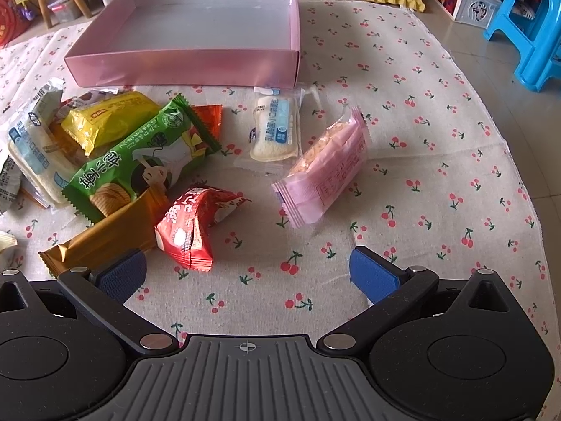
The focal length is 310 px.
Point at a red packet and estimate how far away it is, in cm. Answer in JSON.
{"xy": [181, 234], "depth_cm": 18.9}
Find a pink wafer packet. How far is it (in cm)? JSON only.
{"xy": [336, 157], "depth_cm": 20.5}
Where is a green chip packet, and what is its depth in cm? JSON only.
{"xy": [172, 144], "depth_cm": 21.2}
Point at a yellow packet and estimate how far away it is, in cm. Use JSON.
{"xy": [97, 125], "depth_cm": 21.8}
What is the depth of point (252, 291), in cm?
19.4
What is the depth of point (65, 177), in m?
0.212
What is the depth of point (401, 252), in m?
0.201
